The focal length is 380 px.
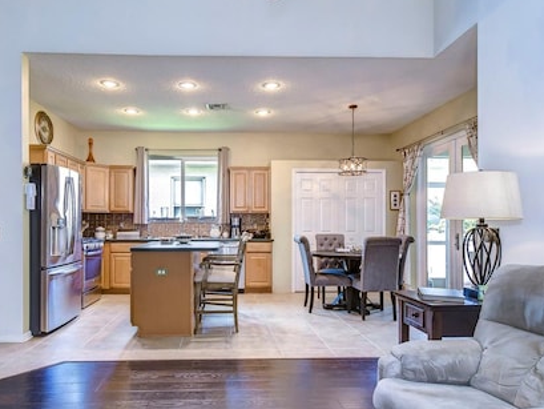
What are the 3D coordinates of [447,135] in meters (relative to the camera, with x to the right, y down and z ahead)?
(2.20, -0.88, 5.07)

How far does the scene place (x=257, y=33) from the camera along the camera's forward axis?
3.63m

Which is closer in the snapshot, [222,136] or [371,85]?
[371,85]

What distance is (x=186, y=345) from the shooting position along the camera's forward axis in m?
3.48

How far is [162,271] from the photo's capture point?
3.67m

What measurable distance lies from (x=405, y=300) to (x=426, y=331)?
266mm

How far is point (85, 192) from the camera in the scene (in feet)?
19.0

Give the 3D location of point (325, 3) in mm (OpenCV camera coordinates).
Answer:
(494, -1948, 3728)

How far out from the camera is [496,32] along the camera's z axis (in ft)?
9.77

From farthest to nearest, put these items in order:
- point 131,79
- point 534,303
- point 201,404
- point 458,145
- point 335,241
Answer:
point 335,241, point 458,145, point 131,79, point 201,404, point 534,303

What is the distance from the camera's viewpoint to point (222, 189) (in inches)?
256

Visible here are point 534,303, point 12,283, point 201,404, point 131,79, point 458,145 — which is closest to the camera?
point 534,303

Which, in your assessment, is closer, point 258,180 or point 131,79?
point 131,79

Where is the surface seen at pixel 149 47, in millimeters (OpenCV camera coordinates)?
(-1184, -1504, 3498)

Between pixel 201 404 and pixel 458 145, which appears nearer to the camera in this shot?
pixel 201 404

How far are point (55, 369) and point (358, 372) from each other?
240 centimetres

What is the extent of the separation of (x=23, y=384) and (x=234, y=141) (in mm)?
4877

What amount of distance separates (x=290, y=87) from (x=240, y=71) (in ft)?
2.41

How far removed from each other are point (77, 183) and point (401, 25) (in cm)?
392

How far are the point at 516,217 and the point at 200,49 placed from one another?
2884 mm

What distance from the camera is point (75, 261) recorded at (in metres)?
4.20

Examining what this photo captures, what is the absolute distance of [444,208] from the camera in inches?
99.9

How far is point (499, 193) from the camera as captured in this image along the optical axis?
240 cm
